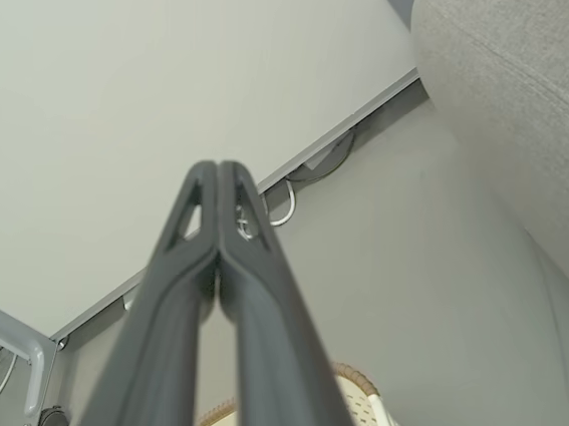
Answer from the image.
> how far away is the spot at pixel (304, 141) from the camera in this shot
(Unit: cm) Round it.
approximately 85 centimetres
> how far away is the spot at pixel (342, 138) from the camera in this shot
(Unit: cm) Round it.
approximately 94 centimetres
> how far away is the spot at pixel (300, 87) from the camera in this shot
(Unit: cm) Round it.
approximately 79 centimetres
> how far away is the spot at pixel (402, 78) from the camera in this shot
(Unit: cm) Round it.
approximately 81 centimetres
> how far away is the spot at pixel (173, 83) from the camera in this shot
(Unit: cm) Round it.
approximately 74 centimetres
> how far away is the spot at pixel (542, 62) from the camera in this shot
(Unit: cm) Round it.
approximately 29 centimetres
